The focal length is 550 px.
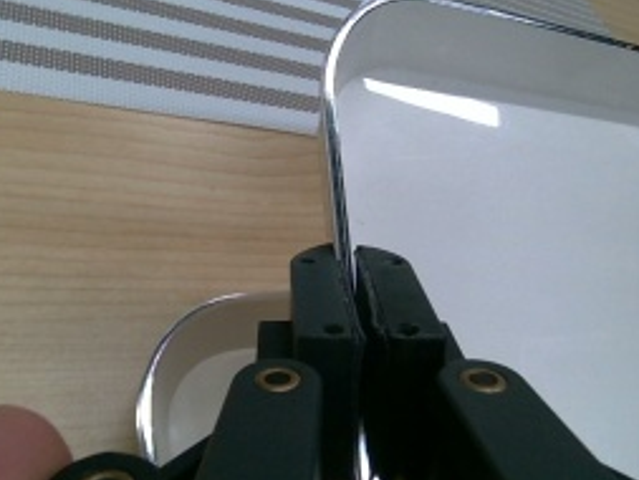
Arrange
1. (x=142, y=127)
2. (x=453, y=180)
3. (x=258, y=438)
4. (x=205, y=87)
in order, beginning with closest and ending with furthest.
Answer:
(x=258, y=438) < (x=453, y=180) < (x=142, y=127) < (x=205, y=87)

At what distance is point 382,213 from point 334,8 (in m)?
0.198

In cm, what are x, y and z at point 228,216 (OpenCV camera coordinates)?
(-3.2, -0.8, 19.1)

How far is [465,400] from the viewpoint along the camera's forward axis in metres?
0.067

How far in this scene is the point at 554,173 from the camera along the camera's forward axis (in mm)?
181

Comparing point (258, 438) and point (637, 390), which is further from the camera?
point (637, 390)

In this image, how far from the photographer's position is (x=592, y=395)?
149 mm

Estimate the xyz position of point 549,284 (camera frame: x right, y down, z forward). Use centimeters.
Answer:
(6.8, 1.3, 16.4)

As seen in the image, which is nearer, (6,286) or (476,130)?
(6,286)

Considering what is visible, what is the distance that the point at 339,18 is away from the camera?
12.02 inches

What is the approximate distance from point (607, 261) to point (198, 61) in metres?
0.173

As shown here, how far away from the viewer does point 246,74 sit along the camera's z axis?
0.241 m

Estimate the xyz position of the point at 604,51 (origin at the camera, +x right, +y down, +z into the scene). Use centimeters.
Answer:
(9.1, -6.0, 18.1)

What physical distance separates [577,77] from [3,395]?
197mm

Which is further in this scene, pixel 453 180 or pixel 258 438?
pixel 453 180

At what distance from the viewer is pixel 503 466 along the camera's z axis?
5.6 cm

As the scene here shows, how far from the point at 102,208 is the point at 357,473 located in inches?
4.96

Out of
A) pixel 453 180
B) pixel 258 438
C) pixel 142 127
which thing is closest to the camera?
pixel 258 438

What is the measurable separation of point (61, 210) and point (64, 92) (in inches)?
2.06

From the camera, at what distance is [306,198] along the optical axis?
0.695 feet

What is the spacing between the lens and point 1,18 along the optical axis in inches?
7.81

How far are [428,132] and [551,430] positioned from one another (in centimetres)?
12.4

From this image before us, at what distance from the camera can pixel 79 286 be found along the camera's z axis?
15.3 cm
